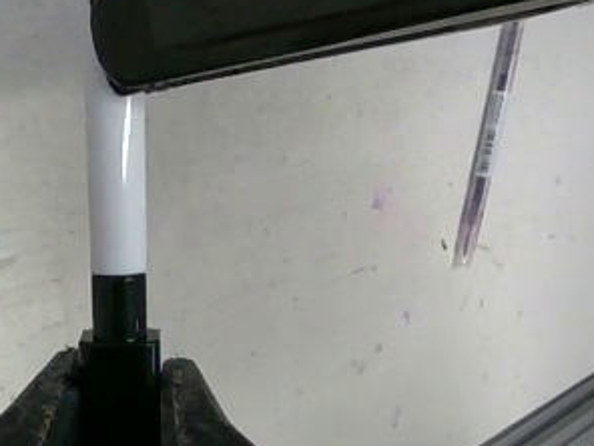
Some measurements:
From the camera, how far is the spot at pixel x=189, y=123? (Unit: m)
0.321 m
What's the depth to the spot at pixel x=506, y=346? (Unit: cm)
54.8 cm
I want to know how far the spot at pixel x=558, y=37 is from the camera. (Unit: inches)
20.4 in
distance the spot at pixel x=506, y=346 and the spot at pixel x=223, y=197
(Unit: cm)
28.3 cm
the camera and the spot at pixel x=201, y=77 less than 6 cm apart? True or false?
False
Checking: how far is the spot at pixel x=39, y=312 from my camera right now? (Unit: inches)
11.2 in
